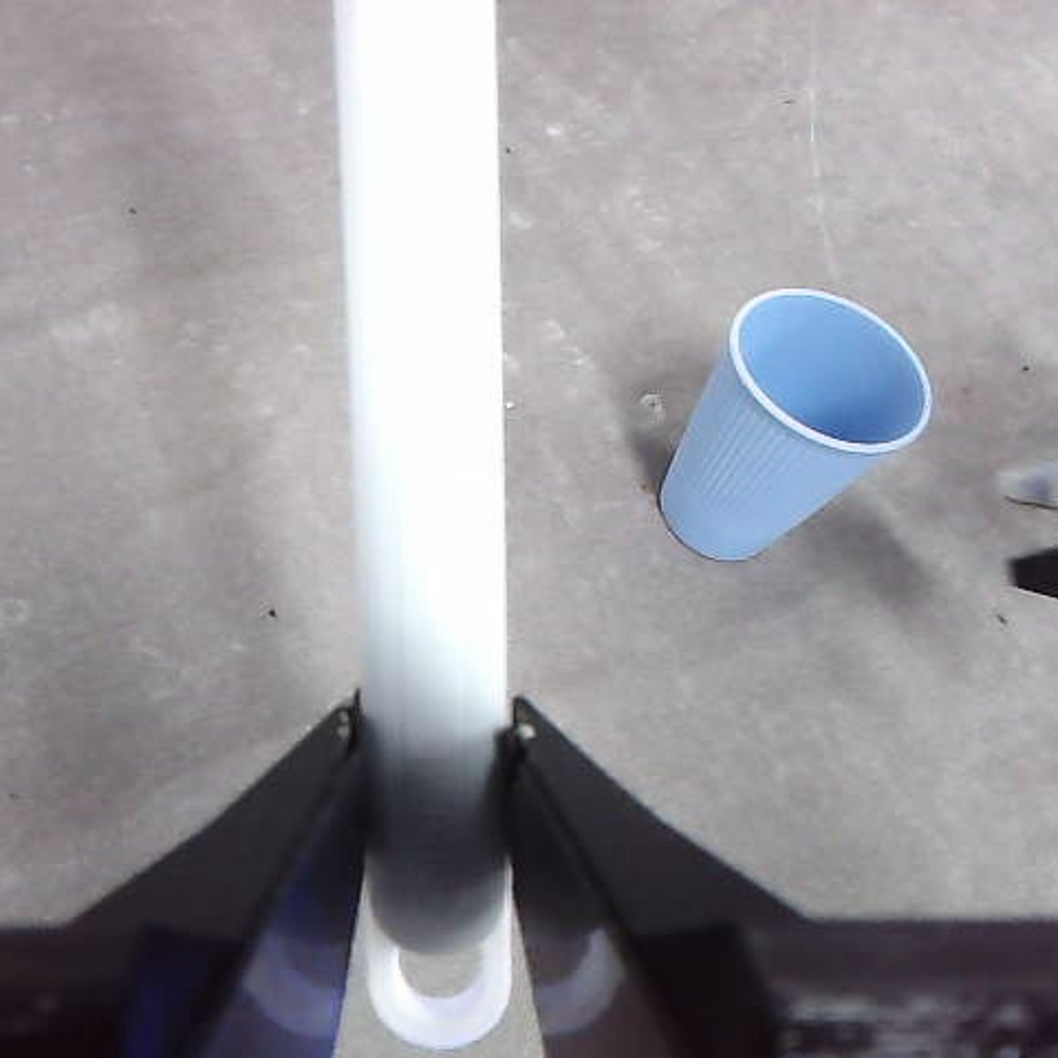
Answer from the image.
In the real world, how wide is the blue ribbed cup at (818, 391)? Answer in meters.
I'd say 0.073 meters.

